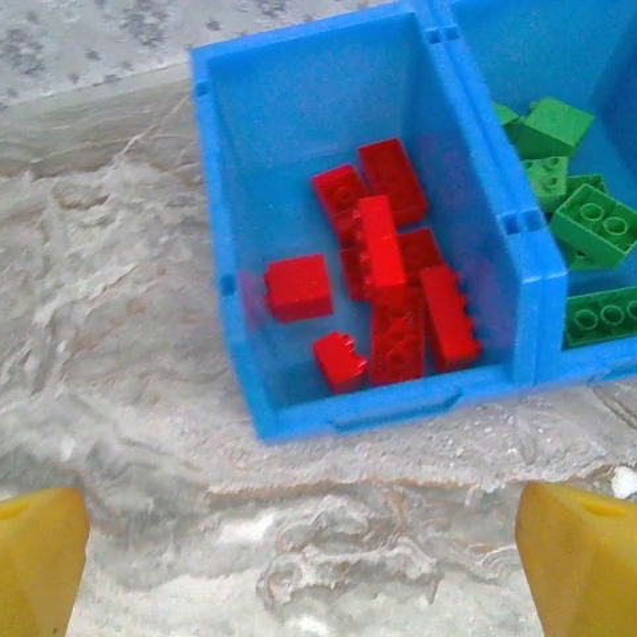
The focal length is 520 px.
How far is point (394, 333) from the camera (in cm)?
33.5
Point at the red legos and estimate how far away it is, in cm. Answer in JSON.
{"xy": [393, 280], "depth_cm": 30.8}
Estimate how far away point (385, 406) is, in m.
0.285
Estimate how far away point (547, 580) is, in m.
0.083
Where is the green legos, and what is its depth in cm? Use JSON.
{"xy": [592, 226], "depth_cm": 32.0}
